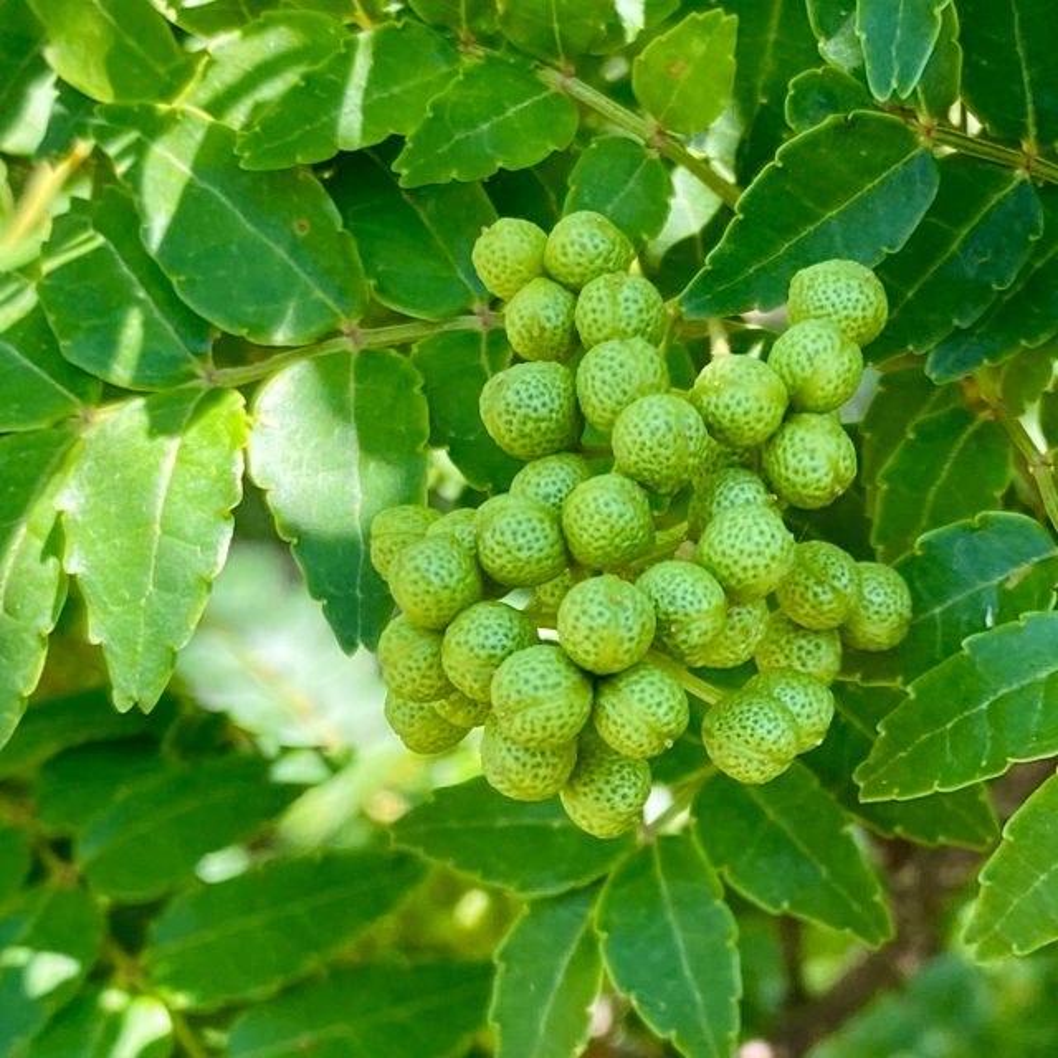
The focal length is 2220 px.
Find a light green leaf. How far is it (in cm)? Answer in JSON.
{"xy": [156, 526], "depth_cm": 12.8}
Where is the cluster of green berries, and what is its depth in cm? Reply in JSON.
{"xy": [614, 549], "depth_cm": 10.9}
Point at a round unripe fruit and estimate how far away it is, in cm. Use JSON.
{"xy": [605, 789], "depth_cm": 11.1}
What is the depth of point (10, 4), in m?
0.145
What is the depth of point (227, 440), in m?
0.131
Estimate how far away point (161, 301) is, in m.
0.137
